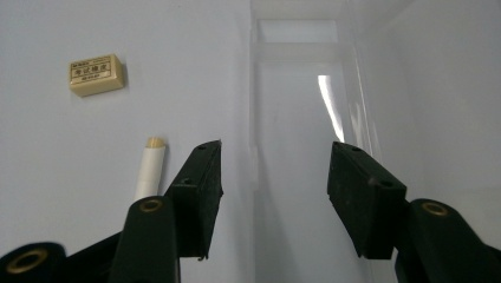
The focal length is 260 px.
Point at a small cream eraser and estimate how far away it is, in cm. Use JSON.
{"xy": [96, 73], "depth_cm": 17.7}
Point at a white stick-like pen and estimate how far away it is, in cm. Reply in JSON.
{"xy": [150, 170], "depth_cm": 15.6}
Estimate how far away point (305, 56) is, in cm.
19.4
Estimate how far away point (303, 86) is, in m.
0.18
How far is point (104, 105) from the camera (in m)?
0.18
